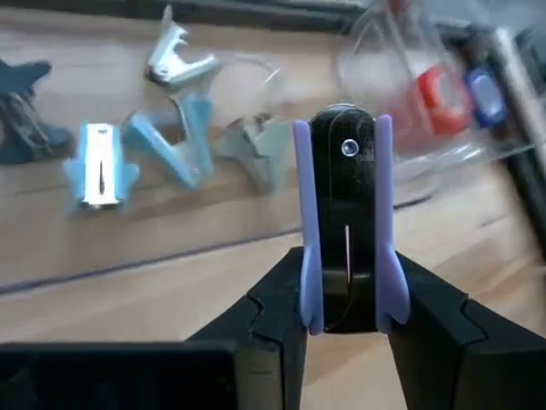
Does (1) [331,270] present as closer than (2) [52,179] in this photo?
Yes

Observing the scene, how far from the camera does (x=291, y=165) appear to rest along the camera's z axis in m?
0.296

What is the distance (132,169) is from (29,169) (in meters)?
0.056

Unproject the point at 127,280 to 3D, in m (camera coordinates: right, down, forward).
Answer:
(-0.083, 0.044, 0.220)

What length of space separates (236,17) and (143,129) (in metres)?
0.140

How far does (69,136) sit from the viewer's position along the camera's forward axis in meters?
0.228

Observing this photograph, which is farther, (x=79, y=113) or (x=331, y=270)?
(x=79, y=113)

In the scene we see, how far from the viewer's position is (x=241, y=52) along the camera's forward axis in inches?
12.00

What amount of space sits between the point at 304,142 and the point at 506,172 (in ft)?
1.502

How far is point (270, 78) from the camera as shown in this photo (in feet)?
1.024

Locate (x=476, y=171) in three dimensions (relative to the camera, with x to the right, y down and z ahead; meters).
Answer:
(0.240, -0.040, 0.413)

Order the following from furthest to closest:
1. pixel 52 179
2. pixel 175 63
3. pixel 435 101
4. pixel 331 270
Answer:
pixel 435 101, pixel 175 63, pixel 52 179, pixel 331 270

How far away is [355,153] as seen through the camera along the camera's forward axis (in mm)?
93

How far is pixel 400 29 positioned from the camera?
38.7 cm

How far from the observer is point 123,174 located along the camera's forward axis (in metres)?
0.207

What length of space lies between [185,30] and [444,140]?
0.844 feet

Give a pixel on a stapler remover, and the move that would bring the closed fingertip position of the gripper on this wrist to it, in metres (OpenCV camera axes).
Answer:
(344, 216), offset (-0.002, -0.017, -0.012)

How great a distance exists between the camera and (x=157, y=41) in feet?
0.889
